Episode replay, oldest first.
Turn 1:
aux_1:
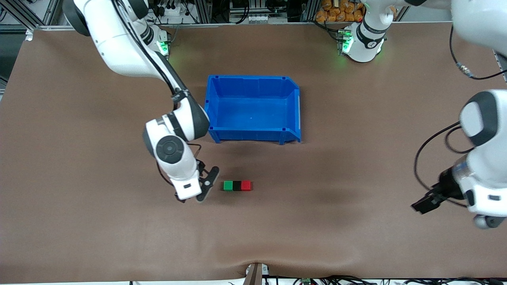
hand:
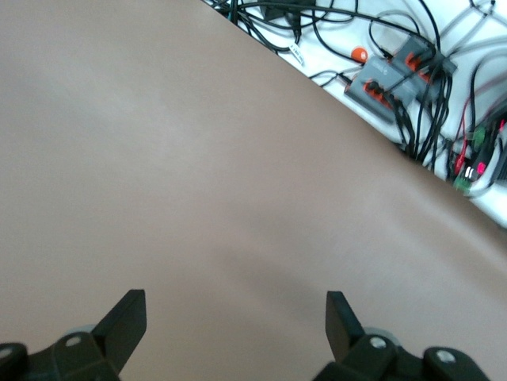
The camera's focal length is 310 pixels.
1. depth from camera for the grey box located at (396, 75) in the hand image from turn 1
Roughly 450 mm.
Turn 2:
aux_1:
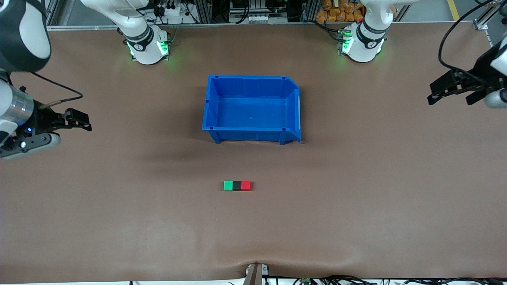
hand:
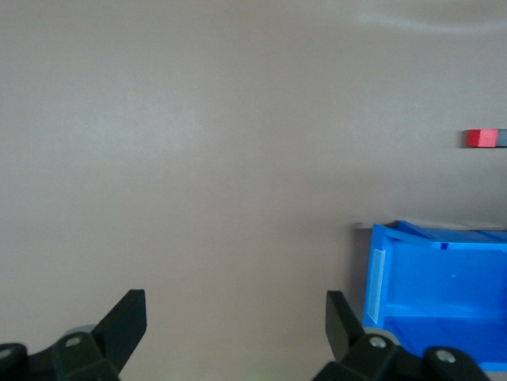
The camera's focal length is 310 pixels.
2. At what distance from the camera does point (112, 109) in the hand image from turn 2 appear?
Maybe 605 mm.
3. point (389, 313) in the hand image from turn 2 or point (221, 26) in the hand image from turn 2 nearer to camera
Point (221, 26) in the hand image from turn 2 is closest.
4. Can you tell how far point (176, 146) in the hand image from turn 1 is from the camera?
I'd estimate 451 mm.
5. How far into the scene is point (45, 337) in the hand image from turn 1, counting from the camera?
About 460 mm from the camera.
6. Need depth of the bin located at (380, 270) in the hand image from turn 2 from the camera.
It's about 604 mm away.
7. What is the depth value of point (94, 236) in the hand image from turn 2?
Roughly 645 mm from the viewpoint.
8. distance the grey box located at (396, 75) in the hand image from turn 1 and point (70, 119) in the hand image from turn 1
roughly 478 mm
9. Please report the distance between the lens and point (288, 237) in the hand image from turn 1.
Around 477 mm.
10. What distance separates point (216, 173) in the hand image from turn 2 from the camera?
That's 632 mm.
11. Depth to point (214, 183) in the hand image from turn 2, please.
Depth: 636 mm.
